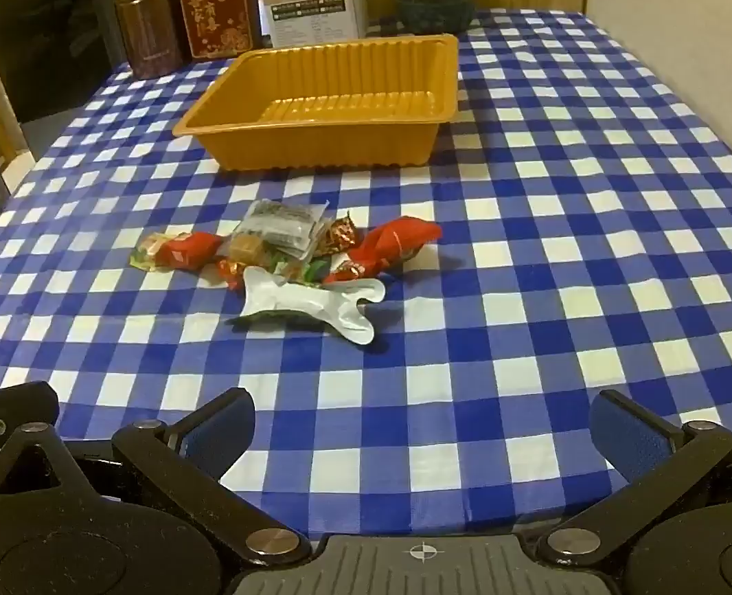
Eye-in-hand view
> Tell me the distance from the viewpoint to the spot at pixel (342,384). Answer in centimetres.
32.0 centimeters
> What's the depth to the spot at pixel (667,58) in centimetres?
53.9 centimeters
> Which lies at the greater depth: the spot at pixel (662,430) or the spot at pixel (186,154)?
the spot at pixel (186,154)
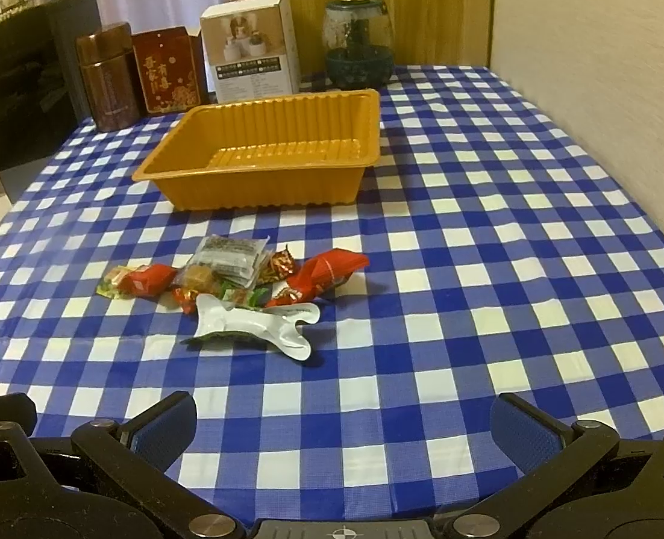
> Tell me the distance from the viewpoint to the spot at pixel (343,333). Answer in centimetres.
35.3 centimeters
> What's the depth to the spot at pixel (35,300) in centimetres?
41.4 centimeters
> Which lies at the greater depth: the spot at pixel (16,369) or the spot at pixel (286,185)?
the spot at pixel (286,185)
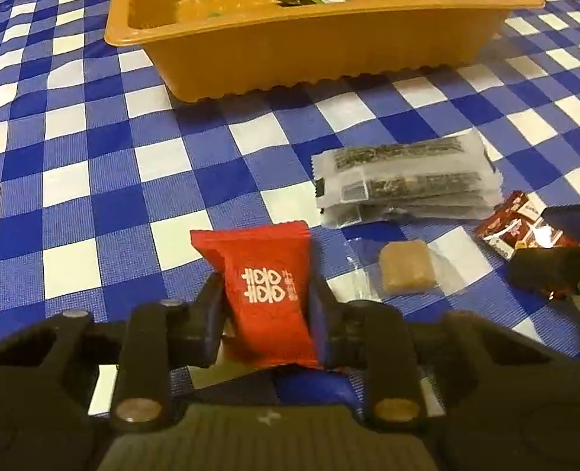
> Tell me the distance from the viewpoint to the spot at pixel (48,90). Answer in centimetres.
26.2 centimeters
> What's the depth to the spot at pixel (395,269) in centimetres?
17.8 centimeters
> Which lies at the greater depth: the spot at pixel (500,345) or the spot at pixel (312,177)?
the spot at pixel (312,177)
